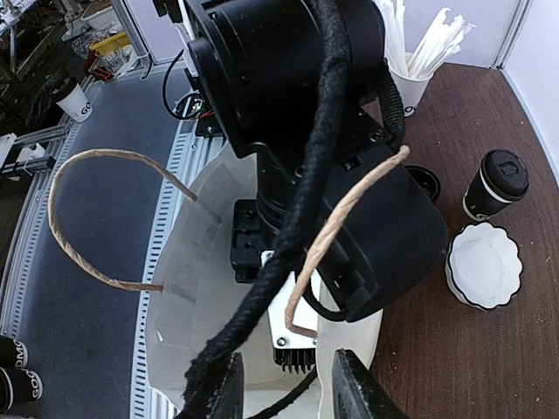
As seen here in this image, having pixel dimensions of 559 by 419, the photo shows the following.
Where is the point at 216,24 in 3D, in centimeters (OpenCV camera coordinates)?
(-2.4, -6.5, 9.0)

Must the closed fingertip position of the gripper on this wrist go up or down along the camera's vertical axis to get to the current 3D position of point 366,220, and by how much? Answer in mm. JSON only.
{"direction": "up", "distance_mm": 50}

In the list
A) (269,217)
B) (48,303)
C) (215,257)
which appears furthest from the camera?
(48,303)

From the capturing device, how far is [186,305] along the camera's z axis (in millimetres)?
224

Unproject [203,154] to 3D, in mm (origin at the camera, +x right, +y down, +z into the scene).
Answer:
(-157, -104, 558)

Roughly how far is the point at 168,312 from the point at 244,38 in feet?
0.641

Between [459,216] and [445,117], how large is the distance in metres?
0.232

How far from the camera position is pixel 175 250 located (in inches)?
8.58

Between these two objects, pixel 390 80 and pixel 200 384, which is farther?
pixel 390 80

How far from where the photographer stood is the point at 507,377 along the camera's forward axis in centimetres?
31.9

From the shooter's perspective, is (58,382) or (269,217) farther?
(58,382)

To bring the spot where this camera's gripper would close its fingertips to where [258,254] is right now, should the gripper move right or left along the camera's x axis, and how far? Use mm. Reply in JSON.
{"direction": "left", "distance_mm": 22}

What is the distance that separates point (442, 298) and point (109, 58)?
1091 mm

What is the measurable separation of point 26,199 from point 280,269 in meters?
0.847

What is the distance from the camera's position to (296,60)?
0.099m

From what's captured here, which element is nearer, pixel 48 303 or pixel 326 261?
pixel 326 261

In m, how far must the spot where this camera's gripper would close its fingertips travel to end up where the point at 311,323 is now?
0.111

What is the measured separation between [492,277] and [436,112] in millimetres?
357

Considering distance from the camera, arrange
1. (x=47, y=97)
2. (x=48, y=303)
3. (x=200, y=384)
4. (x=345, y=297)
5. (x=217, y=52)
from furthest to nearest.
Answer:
1. (x=47, y=97)
2. (x=48, y=303)
3. (x=345, y=297)
4. (x=217, y=52)
5. (x=200, y=384)

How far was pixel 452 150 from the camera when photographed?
50.8 centimetres

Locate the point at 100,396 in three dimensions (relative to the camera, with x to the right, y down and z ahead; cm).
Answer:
(-31.2, 32.3, 36.6)

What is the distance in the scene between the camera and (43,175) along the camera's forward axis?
23.79 inches

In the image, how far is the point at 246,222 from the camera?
0.816ft

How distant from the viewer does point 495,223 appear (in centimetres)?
43.4

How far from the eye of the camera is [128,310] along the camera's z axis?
0.434 meters

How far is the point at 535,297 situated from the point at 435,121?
39.5 cm

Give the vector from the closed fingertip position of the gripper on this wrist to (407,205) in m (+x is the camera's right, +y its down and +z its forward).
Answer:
(0.044, -0.055, 0.012)
